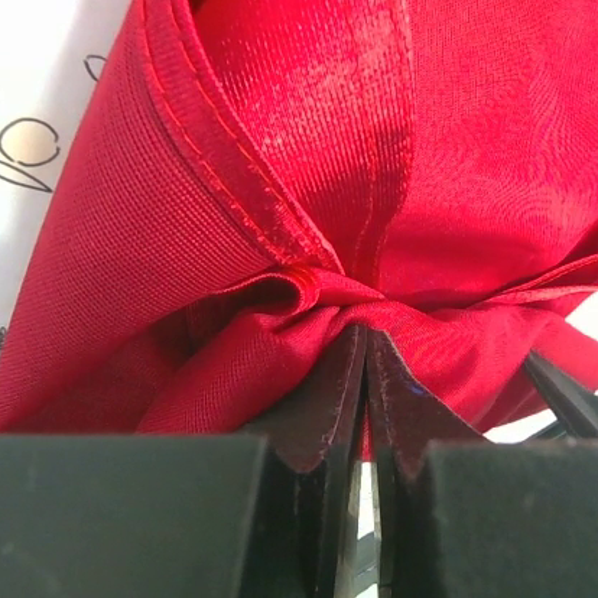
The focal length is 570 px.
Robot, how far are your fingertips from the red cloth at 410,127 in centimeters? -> 5.9
